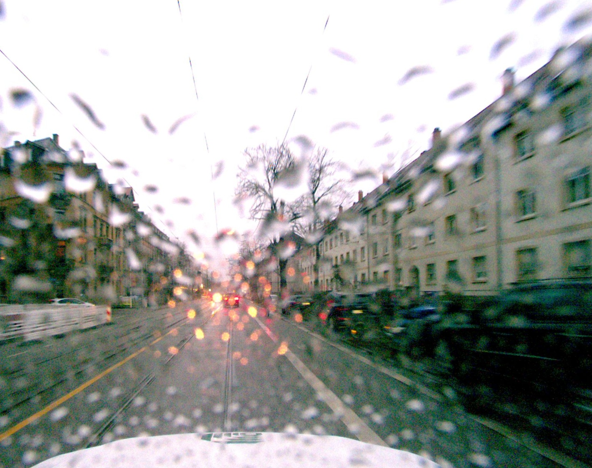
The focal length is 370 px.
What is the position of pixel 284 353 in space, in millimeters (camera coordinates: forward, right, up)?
(9568, -327, -3085)

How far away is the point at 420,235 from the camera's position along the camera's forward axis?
32037mm

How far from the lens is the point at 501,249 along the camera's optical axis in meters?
23.0

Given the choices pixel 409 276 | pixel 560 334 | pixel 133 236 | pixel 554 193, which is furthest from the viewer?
pixel 133 236

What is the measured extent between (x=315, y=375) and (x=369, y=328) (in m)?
6.41

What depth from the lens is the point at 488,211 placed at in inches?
961

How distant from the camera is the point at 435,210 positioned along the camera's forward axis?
98.5 feet

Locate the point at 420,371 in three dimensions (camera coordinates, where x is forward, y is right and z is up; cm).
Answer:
(797, 249, -281)

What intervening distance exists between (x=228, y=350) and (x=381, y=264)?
102 feet

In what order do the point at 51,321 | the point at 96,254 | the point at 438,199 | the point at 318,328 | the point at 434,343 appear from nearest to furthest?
the point at 434,343 → the point at 51,321 → the point at 318,328 → the point at 438,199 → the point at 96,254

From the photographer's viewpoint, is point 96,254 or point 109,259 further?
point 109,259

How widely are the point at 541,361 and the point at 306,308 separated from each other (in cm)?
1790

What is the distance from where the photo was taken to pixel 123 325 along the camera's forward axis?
59.1 ft

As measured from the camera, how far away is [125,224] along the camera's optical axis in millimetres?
57193

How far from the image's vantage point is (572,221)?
19059mm

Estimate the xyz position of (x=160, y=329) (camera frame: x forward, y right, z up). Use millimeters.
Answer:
(15787, -6194, -4207)

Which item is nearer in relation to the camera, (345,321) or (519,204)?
(345,321)

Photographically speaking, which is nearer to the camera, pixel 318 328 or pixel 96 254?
pixel 318 328

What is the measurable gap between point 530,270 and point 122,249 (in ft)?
167

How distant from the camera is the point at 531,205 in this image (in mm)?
21649

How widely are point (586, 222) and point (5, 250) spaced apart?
2296 centimetres

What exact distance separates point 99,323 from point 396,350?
15.6 meters

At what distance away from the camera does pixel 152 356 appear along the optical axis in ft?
28.1
